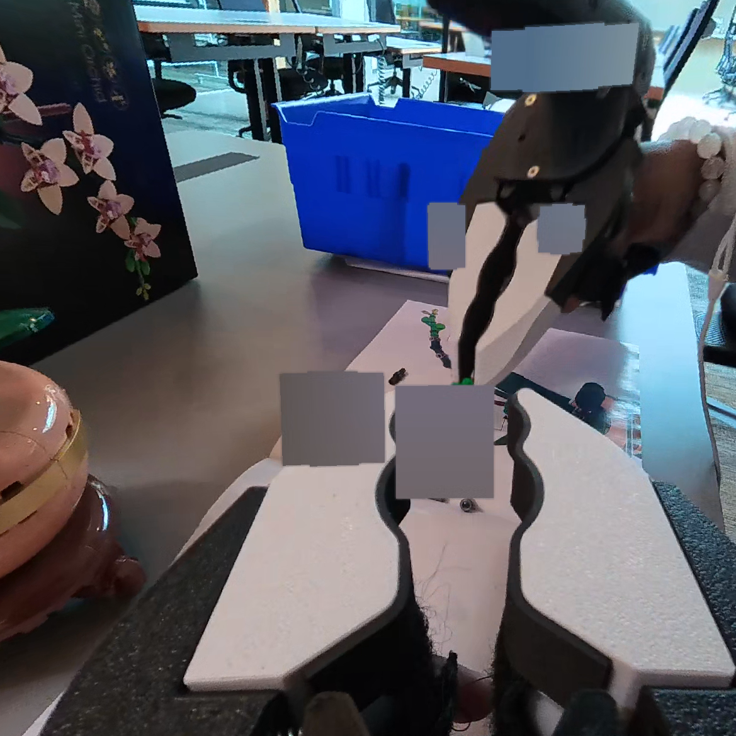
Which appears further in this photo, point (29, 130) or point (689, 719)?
point (29, 130)

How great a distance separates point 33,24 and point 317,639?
0.335 meters

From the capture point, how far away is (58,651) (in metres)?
0.174

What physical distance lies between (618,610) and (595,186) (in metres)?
0.203

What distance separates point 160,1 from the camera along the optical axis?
518.7 centimetres

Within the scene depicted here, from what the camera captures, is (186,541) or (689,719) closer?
(689,719)

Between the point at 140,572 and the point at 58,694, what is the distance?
0.130 ft

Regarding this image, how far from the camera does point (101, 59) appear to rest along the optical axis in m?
0.330

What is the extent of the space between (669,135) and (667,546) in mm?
292

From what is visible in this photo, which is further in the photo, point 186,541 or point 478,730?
point 186,541

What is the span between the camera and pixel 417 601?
0.178 meters

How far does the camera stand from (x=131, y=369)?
0.320 metres

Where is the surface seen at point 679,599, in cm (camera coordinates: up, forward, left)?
(-3.3, 6.1, -4.4)

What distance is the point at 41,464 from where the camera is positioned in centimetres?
15.5

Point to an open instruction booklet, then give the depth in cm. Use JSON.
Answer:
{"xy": [393, 344], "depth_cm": 34.3}

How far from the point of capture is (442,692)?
0.146m

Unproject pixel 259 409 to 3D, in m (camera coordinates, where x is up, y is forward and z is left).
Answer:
(-0.025, 0.285, 0.054)

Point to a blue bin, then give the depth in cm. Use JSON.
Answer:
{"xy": [379, 180], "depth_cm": 40.0}

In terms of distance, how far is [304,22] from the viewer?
3198 millimetres
